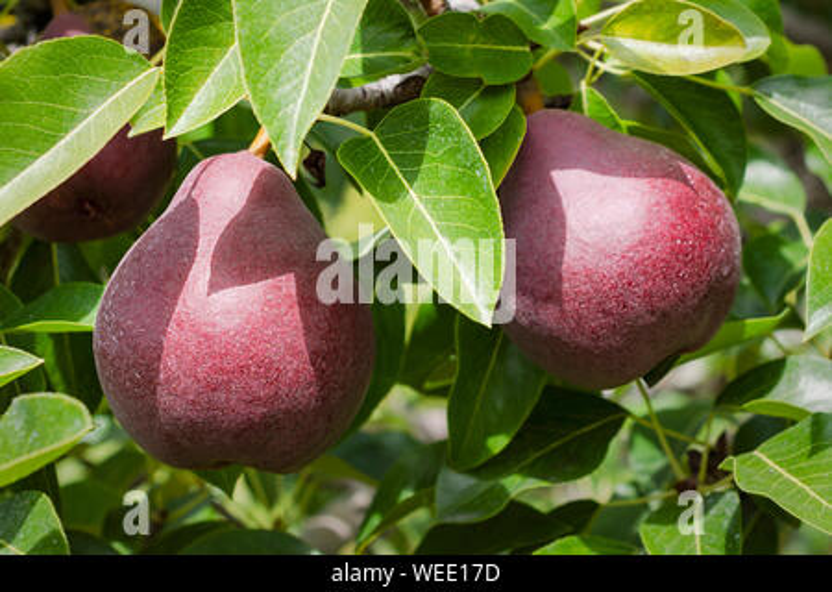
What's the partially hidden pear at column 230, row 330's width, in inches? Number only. 3.1
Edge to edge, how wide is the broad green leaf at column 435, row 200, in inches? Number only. 1.3
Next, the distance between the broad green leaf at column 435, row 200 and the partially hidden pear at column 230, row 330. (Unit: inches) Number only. 2.7
